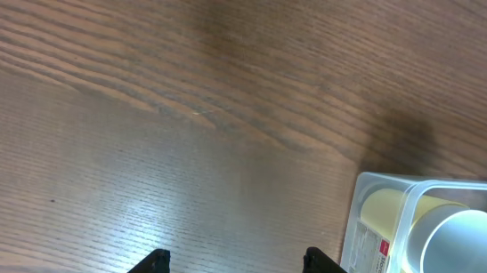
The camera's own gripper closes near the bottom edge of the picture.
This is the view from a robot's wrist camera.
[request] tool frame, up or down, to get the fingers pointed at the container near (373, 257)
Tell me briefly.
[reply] Move the gripper down.
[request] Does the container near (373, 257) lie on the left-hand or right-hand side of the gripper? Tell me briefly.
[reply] Right, judging by the image.
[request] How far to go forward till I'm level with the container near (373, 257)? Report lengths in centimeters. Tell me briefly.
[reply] 12.5 cm forward.
